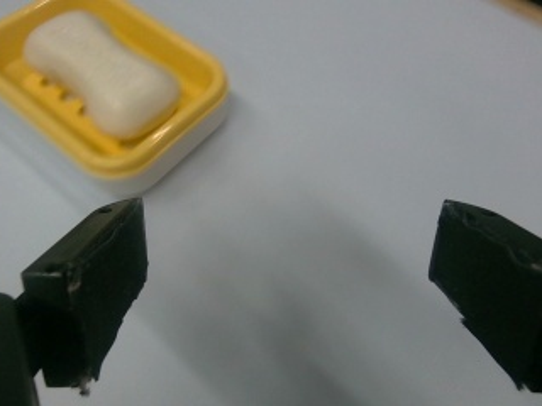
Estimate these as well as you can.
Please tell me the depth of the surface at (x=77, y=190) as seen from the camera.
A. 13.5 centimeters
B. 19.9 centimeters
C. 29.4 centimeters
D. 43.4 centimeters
B
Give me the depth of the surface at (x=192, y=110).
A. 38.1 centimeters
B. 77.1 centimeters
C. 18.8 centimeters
C
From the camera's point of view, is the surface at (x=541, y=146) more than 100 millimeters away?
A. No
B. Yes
B
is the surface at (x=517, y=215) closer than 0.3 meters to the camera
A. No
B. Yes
B
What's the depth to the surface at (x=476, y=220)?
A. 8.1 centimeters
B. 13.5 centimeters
A
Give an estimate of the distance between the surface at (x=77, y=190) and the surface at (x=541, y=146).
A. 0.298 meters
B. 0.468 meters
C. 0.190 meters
A
